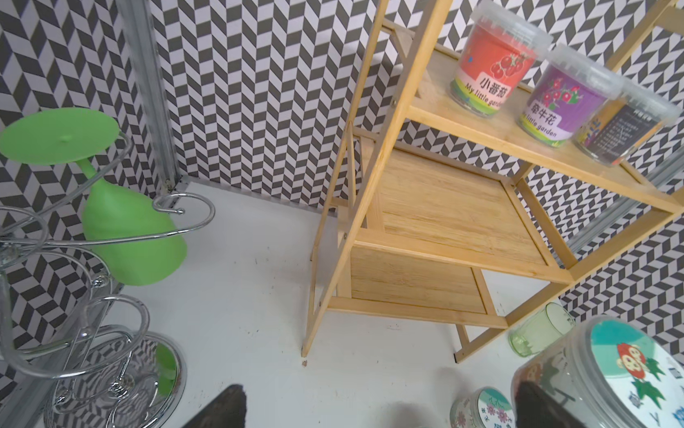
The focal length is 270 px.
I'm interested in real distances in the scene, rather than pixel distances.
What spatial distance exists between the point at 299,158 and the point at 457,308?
1.492 ft

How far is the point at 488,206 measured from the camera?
42.2 cm

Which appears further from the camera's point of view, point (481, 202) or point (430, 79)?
point (481, 202)

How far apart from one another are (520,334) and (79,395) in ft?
2.667

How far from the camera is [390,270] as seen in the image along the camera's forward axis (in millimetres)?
456

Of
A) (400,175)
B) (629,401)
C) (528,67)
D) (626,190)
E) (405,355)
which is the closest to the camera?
(629,401)

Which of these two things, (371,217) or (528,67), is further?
(371,217)

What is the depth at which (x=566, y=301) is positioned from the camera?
0.852 meters

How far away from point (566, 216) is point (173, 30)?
41.33 inches

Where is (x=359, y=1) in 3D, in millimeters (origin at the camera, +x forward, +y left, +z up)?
(476, -34, 326)

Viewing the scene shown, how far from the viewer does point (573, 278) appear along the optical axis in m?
0.362

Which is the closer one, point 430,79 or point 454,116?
point 454,116

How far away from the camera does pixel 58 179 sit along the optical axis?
445mm

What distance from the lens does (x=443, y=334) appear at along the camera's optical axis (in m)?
0.598

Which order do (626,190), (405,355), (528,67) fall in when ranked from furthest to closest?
(405,355) > (626,190) > (528,67)

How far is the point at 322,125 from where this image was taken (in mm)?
611

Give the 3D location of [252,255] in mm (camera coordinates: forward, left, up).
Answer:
(601, 185, -87)

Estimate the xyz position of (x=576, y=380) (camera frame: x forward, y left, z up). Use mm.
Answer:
(168, -162, -108)

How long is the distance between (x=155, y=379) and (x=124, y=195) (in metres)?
0.265

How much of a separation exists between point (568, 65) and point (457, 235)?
0.197m

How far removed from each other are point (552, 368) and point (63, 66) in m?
0.647

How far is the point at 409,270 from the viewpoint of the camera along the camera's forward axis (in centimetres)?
46.7

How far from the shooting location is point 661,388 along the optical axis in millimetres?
151
